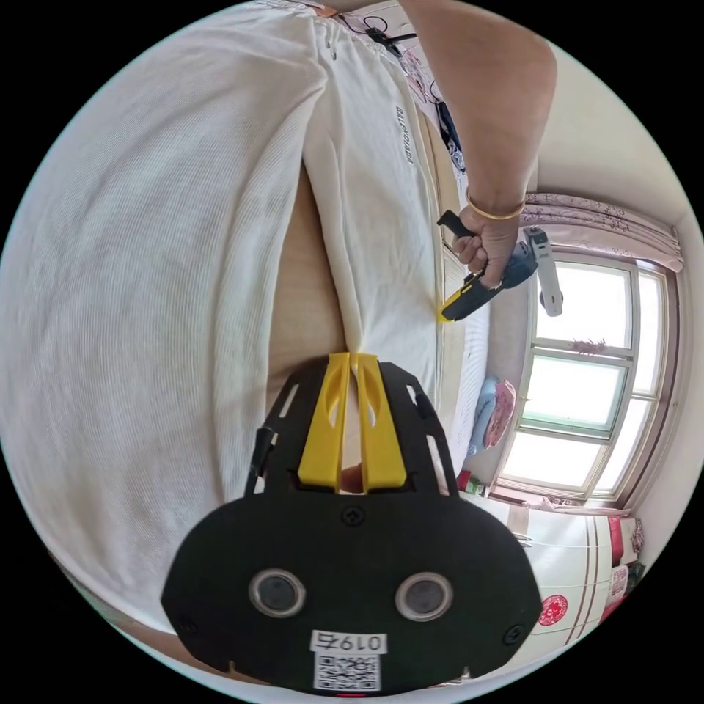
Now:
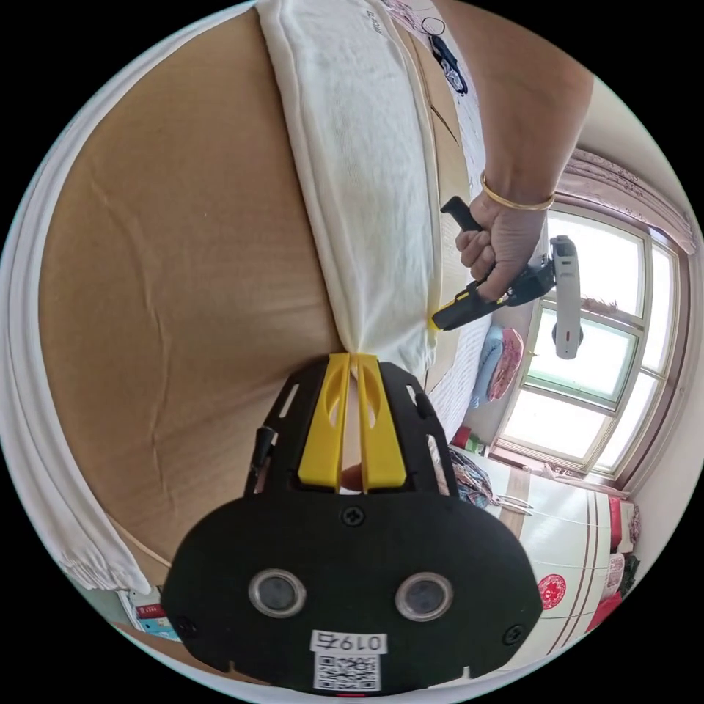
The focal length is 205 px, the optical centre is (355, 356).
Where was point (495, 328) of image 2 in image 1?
[489, 382]
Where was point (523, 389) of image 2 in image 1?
[518, 431]
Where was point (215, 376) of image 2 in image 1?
hidden
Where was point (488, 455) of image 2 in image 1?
[488, 495]
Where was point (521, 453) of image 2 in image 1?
[519, 489]
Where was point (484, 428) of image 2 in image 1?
[483, 470]
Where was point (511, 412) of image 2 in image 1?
[508, 453]
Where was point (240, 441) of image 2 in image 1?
hidden
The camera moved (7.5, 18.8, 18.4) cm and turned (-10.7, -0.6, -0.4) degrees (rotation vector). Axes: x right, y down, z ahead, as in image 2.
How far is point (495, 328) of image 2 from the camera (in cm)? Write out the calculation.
In image 1: (489, 382)
Lens distortion: too large to triangulate
Depth ≈ 163.6 cm
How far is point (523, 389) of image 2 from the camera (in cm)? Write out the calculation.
In image 1: (518, 431)
Lens distortion: too large to triangulate
Depth ≈ 202.1 cm
